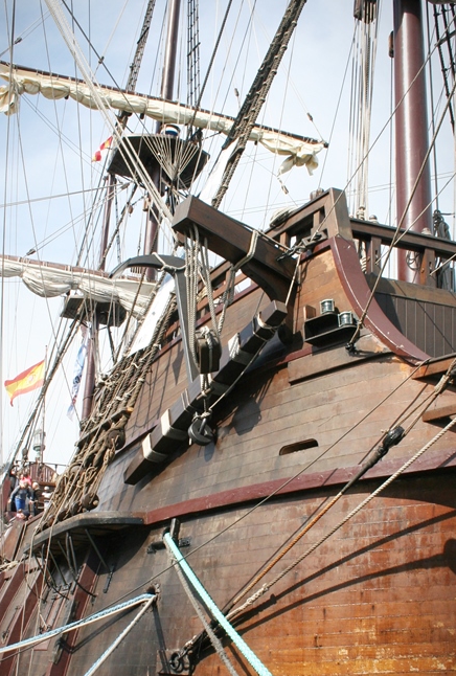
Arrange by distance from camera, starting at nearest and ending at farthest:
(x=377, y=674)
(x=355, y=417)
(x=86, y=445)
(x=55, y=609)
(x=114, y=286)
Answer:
1. (x=377, y=674)
2. (x=355, y=417)
3. (x=55, y=609)
4. (x=86, y=445)
5. (x=114, y=286)

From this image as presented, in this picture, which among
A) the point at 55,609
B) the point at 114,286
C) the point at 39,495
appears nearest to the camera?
the point at 55,609

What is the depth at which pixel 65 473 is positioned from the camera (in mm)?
9545

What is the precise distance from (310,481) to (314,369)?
37.8 inches

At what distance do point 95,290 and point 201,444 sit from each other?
16129 millimetres

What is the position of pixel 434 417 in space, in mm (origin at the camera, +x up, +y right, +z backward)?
(-532, 1381, -4867)

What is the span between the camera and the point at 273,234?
6787 mm

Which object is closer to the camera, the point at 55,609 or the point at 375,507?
the point at 375,507

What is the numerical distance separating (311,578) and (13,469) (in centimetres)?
1493

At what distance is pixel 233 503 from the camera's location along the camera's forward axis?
562 cm

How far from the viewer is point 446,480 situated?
4.79m

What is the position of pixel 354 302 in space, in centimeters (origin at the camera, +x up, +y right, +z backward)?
(27, 98, -573)

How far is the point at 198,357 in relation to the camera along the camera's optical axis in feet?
21.0

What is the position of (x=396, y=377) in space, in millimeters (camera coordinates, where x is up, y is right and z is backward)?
(-287, 1213, -5250)

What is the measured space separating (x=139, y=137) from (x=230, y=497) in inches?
676

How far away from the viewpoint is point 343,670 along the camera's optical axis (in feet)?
14.9

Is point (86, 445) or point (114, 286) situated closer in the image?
point (86, 445)

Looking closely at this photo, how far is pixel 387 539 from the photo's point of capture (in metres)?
4.77

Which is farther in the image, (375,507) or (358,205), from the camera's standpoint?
(358,205)

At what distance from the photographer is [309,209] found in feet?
21.3

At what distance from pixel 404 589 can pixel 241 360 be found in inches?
90.7

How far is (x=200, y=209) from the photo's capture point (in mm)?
6009

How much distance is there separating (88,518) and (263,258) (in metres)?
2.89
